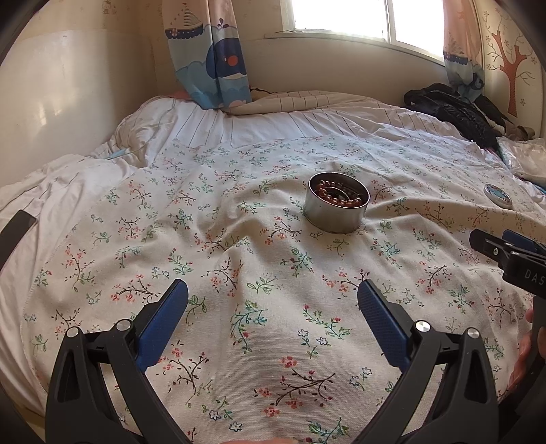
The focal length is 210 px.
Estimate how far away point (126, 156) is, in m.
0.514
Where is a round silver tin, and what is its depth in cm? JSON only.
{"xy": [337, 206], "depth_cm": 27.6}
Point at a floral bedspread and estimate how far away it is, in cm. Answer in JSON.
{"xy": [239, 260], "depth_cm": 24.2}
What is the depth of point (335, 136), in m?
0.584
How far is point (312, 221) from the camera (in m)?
0.314
